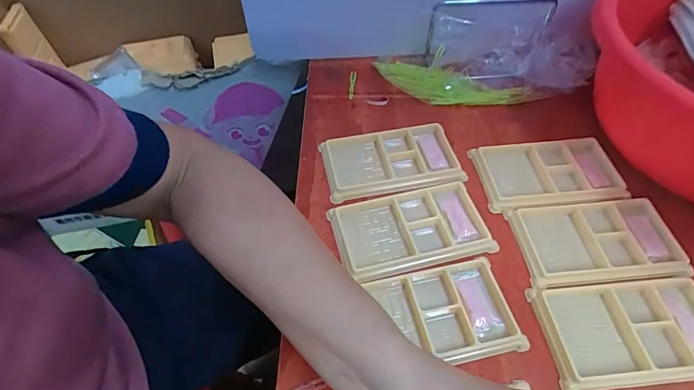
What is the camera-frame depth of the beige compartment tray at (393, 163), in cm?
41.8
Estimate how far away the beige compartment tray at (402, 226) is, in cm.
36.6
